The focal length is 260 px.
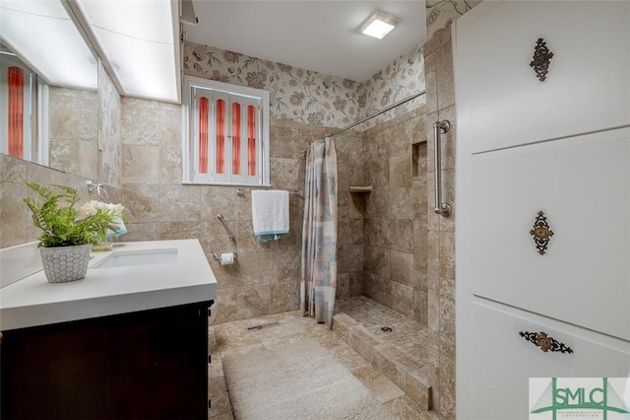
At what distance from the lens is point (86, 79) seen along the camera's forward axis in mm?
1370

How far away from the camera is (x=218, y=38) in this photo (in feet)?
7.71

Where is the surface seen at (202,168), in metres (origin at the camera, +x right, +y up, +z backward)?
(-1.07, 0.40, -2.44)

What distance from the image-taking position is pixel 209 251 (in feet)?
7.88

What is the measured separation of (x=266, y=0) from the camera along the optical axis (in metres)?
1.92

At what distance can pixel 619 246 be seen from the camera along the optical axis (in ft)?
2.44

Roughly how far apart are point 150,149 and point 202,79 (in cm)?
80

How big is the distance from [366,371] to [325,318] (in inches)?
28.8

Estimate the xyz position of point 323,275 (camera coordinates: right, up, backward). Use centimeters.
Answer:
(8, -62, -244)

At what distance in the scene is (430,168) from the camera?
1356 millimetres

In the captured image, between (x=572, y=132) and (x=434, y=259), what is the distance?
0.74m

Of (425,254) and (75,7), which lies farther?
(425,254)

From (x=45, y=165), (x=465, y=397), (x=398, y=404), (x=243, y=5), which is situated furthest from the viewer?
(x=243, y=5)

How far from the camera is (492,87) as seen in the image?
1.04 metres

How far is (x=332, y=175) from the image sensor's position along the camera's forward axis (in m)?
2.40

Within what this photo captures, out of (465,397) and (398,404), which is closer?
(465,397)

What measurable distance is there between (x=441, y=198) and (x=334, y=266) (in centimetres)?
135

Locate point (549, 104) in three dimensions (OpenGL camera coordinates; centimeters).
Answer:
(80, 36, -88)

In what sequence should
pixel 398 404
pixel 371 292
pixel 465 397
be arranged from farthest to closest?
pixel 371 292
pixel 398 404
pixel 465 397

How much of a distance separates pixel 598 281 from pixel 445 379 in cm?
83

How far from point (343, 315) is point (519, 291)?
1.66 meters

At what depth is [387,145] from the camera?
277 cm

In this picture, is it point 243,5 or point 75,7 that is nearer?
point 75,7
